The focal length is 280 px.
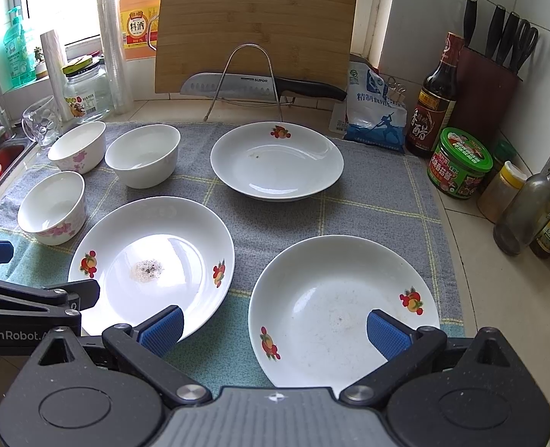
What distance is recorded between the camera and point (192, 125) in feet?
1.58

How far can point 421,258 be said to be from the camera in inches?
12.33

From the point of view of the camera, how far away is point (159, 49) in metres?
0.43

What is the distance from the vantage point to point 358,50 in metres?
0.53

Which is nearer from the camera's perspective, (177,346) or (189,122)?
(177,346)

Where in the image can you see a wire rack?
(272, 75)

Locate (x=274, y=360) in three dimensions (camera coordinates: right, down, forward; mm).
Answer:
(0, 111, 213)

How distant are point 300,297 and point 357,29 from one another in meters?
0.56

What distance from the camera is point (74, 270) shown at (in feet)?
0.79

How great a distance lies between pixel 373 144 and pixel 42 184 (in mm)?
529

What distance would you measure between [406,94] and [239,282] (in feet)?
1.61

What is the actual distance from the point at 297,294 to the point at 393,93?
0.40 m

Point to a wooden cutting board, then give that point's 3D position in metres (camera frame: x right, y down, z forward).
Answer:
(255,35), at (-0.033, -0.328, 0.417)

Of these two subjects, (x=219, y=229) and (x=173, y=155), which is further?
(x=173, y=155)

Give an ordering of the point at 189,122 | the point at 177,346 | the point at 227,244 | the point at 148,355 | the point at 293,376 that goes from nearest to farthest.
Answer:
the point at 148,355 → the point at 293,376 → the point at 177,346 → the point at 227,244 → the point at 189,122

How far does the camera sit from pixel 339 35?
1.346 feet

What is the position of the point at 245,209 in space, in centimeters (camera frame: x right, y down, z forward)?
(-3.6, -1.8, 35.0)

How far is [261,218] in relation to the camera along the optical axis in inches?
13.42

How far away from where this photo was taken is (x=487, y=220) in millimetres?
376
